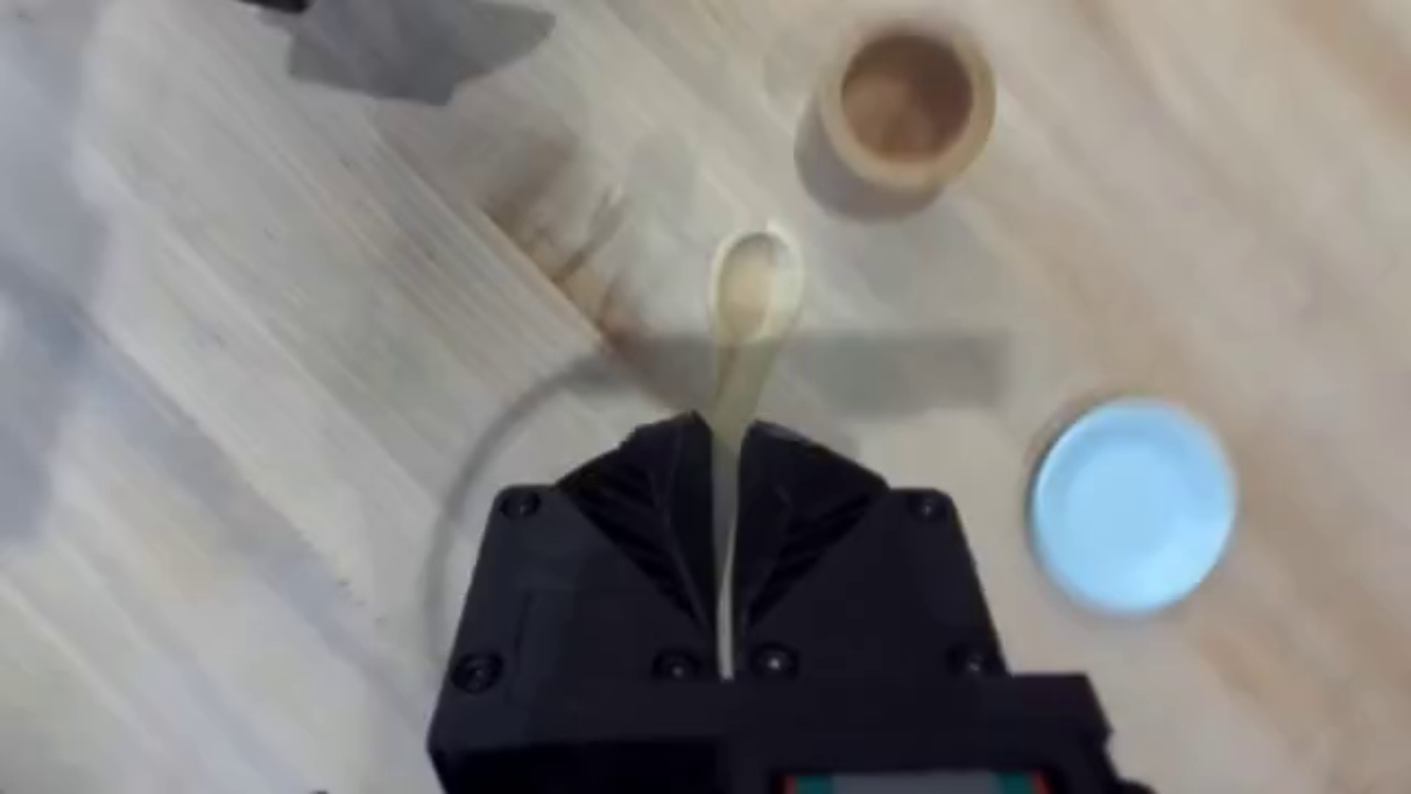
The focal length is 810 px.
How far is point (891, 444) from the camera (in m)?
0.322
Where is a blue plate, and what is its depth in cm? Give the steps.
Pixel: (1136, 506)
Endpoints: (1132, 395), (1132, 614)
Apparent size = 614 − 395 = 219 px
Actual size ≈ 8.5 cm
Depth = focal length × actual size ÷ apparent size = 810 × 8.5 ÷ 219 = 31.4 cm
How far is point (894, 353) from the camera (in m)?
0.321
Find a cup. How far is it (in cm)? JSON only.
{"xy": [905, 100], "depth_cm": 29.2}
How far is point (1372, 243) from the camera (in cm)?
32.7
